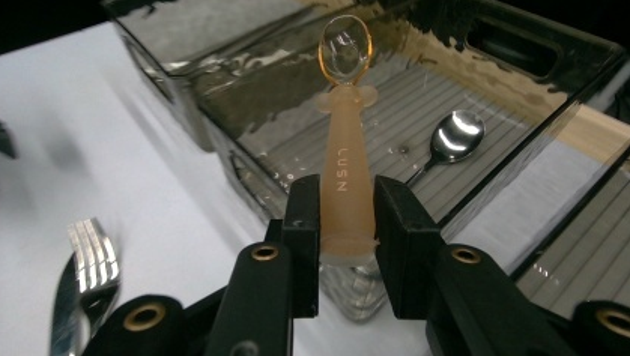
line length point (220,277) to the metal spoon at (454,135)	20.2 centimetres
depth at the metal spoon at (454,135)	25.7 centimetres
point (84,165)/point (220,277) closer to camera	point (220,277)
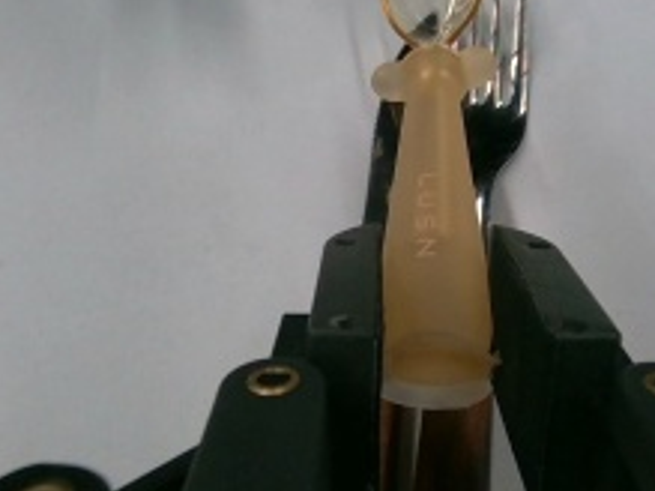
line length point (414,318) to point (480,169)	8.1 centimetres
depth at the fork at (500,37)	18.0 centimetres
the translucent amber silicone spoon at (432,193)/point (279,85) closer to camera	the translucent amber silicone spoon at (432,193)
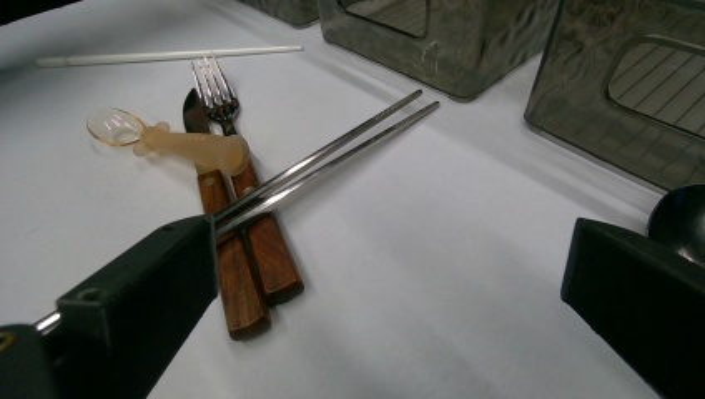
line length the wooden-handled fork at (218,107) to point (506,165)	18.7 centimetres
depth at the dark metal spoon bowl at (680,218)	14.1 centimetres
the wooden-handled fork at (218,107)/the little translucent spoon at (167,138) closer to camera	the little translucent spoon
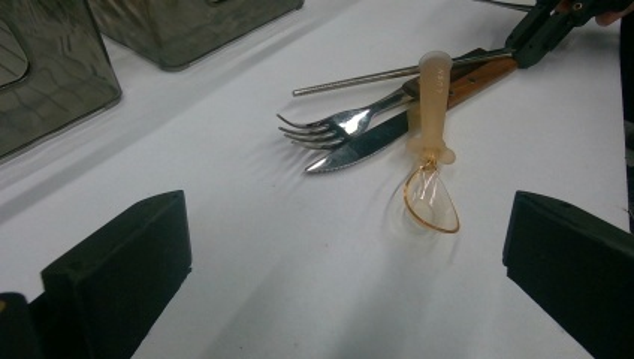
line length the spoon at (432,150) to point (225,317)	12.6 centimetres
depth at the spoon at (432,150)	17.0 centimetres
point (225,317)/the knife blade at (367,141) closer to camera	point (225,317)
